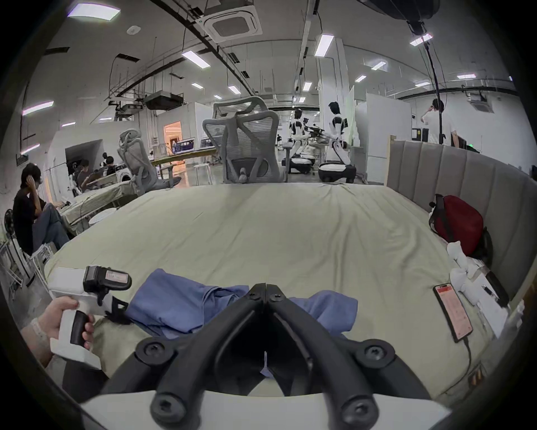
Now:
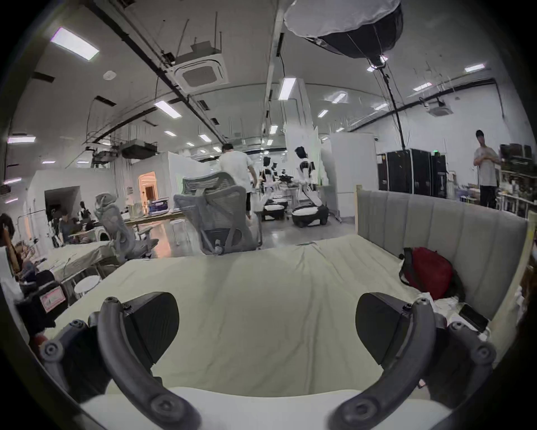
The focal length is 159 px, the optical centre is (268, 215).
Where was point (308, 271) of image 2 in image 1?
[336, 201]
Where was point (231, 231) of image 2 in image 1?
[258, 161]
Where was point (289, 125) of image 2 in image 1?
[324, 84]
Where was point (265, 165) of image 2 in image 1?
[296, 117]
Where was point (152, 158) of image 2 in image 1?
[178, 108]
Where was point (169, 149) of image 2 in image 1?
[195, 100]
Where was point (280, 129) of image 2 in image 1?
[314, 86]
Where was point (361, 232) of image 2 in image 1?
[391, 184]
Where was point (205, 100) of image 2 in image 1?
[236, 53]
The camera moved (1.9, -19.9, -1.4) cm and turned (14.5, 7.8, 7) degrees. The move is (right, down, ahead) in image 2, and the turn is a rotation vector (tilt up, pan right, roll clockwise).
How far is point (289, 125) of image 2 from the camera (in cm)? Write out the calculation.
Match in image 1: (324, 84)
Lens distortion: too large to triangulate
Depth ≈ 546.0 cm
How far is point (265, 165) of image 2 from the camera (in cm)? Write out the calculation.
Match in image 1: (296, 117)
Lens distortion: too large to triangulate
Depth ≈ 379.7 cm
